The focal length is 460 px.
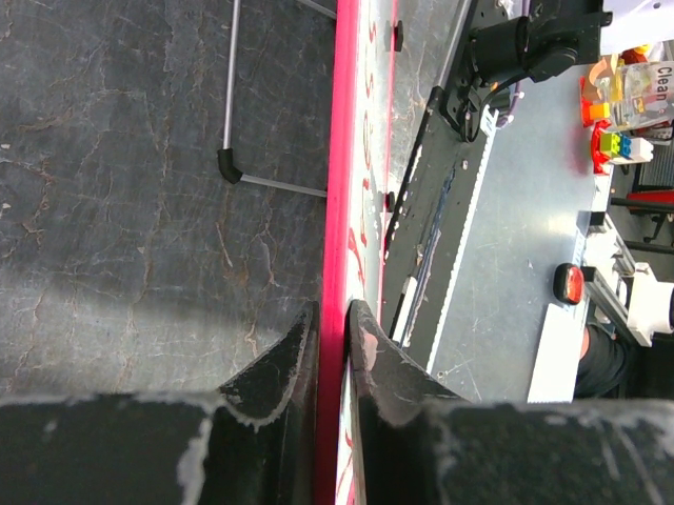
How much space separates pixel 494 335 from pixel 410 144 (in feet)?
0.965

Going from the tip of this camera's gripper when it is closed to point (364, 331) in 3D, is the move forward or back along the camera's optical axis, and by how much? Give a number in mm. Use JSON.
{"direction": "back", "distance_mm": 36}

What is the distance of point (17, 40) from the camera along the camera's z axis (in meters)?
0.241

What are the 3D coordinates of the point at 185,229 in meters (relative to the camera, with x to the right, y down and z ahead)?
(-0.102, -0.015, 0.309)

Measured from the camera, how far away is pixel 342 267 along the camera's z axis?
12.0cm

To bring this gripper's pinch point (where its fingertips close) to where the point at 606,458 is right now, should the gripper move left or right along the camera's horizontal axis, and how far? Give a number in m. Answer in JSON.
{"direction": "right", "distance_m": 0.021}

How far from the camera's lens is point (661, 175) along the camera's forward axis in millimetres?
3825

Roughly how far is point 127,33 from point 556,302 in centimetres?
71.6

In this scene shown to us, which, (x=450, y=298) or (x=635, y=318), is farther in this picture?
(x=635, y=318)

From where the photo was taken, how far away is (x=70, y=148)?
0.260m

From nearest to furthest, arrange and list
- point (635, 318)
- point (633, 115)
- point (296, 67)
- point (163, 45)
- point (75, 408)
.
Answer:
point (75, 408), point (163, 45), point (296, 67), point (633, 115), point (635, 318)

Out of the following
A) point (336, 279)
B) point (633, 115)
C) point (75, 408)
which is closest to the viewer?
point (75, 408)

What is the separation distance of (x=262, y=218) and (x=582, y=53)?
35.9 cm

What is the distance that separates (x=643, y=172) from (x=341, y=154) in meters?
4.743

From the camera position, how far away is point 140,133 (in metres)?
0.286

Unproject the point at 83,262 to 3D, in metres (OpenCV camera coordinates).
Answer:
(-0.148, 0.006, 0.266)

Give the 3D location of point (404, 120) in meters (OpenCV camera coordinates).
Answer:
(0.070, -0.136, 0.468)

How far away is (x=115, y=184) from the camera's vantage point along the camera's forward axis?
0.909 feet

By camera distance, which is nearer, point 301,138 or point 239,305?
point 239,305

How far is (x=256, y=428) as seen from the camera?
0.044m

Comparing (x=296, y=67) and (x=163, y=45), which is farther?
(x=296, y=67)

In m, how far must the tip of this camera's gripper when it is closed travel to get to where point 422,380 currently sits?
0.066

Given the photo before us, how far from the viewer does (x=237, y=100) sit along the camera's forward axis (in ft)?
1.091

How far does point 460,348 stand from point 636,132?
70.4 cm

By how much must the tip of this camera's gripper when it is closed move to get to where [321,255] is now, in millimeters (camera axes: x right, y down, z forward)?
(-12, -17, 244)

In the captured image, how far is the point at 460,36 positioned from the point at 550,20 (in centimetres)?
10.8

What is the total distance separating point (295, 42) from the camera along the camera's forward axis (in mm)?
368
